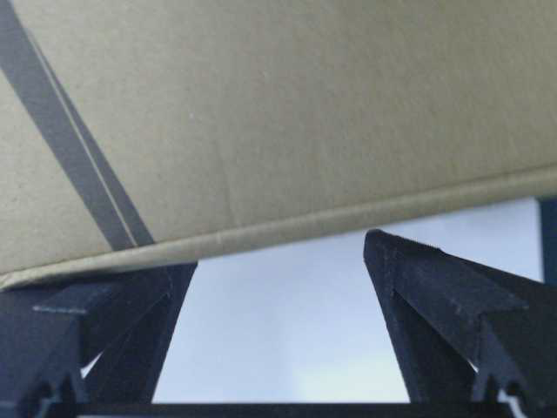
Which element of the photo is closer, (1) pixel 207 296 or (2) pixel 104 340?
(2) pixel 104 340

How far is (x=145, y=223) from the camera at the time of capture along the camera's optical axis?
104 mm

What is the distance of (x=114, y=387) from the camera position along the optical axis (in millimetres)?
123

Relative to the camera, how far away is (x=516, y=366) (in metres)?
0.079

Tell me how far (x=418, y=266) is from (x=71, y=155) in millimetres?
72

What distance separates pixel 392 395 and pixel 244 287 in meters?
0.090

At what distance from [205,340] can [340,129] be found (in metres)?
0.198

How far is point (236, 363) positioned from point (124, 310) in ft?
0.552

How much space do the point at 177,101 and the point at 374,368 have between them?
20.7 cm

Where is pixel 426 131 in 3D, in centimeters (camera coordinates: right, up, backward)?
(2.7, 1.5, -10.0)

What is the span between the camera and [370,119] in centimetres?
10.0

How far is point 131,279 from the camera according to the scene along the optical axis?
0.368 feet

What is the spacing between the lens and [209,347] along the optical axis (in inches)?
10.57

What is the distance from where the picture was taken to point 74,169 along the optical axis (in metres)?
0.101

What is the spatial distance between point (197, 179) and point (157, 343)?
52 millimetres

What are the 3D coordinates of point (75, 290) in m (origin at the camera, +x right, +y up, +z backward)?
(-0.036, -0.013, -0.101)

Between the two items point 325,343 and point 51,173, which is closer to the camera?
point 51,173

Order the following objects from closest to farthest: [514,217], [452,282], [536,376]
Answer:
[536,376], [452,282], [514,217]

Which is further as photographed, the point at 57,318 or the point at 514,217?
the point at 514,217

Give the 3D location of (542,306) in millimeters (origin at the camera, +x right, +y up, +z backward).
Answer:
(45, -15, -95)

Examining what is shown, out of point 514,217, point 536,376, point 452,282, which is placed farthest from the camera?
point 514,217

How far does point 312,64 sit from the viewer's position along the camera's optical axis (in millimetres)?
98

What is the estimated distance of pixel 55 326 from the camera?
90 mm
